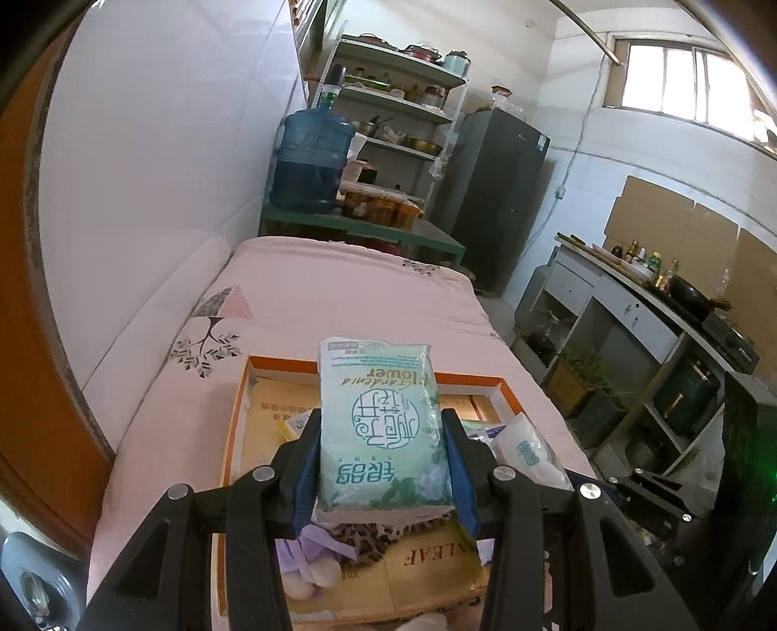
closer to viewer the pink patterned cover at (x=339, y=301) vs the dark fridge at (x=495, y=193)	pink patterned cover
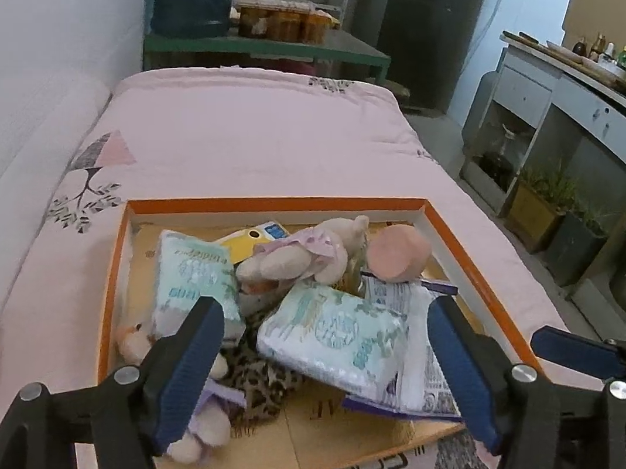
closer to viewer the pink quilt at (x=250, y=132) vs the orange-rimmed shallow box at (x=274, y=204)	orange-rimmed shallow box
